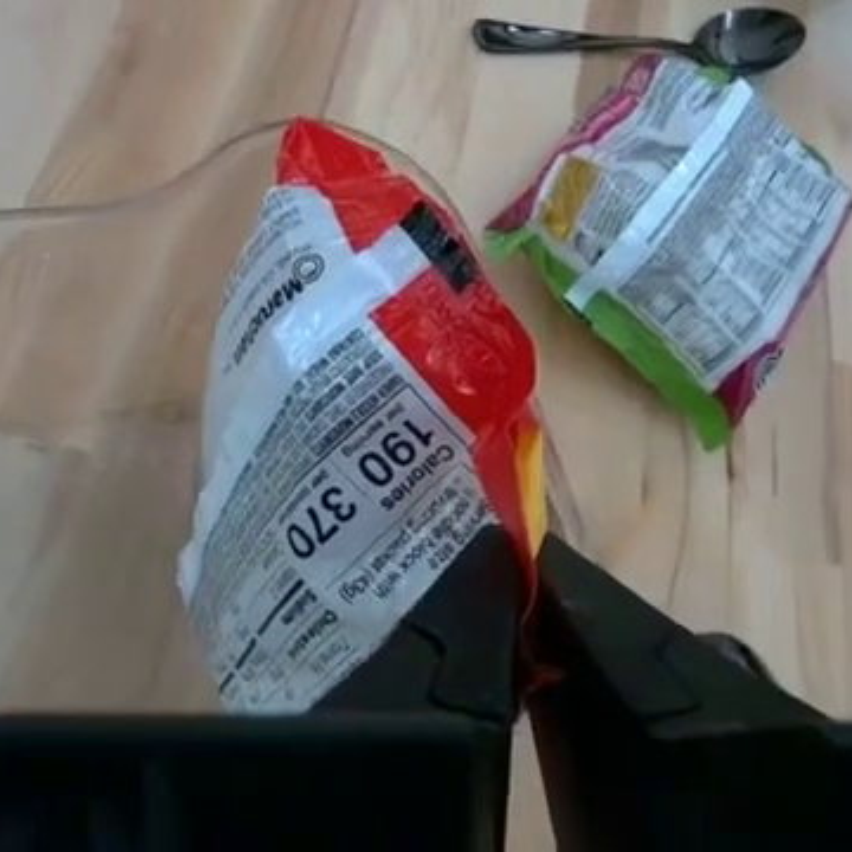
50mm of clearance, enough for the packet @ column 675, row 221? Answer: No
